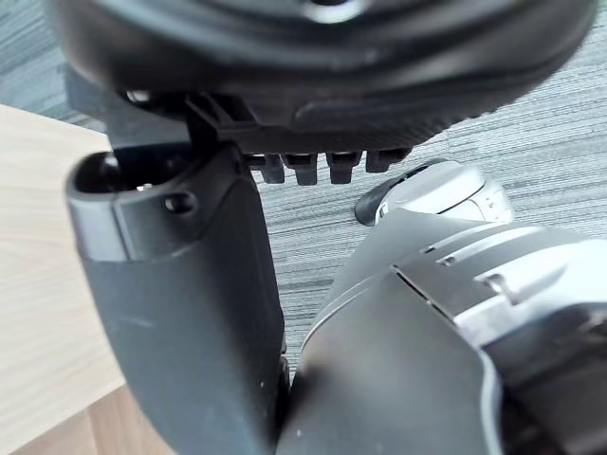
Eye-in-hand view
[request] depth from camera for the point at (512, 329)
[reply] 6.2 cm
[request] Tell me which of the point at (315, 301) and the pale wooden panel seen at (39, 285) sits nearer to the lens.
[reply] The pale wooden panel seen at (39, 285)
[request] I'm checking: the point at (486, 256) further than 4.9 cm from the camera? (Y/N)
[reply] Y
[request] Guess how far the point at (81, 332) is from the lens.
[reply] 41.9 cm
